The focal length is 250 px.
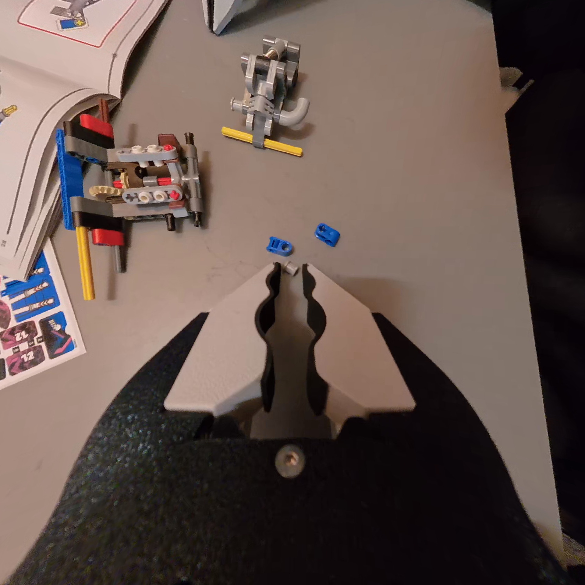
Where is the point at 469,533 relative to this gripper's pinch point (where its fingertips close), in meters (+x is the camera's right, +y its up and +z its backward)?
(0.030, -0.055, 0.112)

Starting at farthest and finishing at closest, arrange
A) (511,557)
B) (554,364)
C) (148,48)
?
(148,48) > (554,364) > (511,557)

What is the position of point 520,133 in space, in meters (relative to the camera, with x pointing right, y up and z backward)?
(0.182, 0.127, -0.196)

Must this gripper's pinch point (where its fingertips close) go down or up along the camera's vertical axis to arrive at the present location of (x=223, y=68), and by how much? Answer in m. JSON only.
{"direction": "up", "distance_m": 0.151}

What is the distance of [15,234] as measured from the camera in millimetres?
141

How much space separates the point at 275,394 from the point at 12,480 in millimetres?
139

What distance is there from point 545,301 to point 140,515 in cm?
23.6

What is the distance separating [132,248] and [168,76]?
0.131m

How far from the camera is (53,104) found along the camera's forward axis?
141mm

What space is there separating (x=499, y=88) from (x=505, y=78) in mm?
37

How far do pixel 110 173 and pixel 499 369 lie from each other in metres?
0.261

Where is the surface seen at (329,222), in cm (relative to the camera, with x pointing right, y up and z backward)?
(2.4, 4.6, -16.2)

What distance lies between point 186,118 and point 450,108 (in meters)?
0.195

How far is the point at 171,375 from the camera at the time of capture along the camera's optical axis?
0.072 meters

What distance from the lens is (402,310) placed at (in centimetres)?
15.4

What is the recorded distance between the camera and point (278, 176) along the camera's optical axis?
167mm

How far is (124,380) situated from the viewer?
137 millimetres

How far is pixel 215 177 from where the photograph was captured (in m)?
0.164

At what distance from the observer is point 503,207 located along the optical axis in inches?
6.76

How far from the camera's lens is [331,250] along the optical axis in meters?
0.159

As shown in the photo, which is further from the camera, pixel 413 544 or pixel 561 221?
pixel 561 221

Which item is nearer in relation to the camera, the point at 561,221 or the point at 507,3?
the point at 561,221

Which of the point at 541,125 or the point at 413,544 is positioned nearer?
the point at 413,544

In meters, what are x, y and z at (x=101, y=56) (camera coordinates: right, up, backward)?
(-0.128, 0.159, -0.165)

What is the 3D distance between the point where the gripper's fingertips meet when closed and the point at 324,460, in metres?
0.114

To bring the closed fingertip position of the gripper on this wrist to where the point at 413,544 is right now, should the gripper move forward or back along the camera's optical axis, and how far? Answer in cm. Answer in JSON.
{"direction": "back", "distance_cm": 11.3}

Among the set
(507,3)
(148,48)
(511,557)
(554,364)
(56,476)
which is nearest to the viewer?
(511,557)
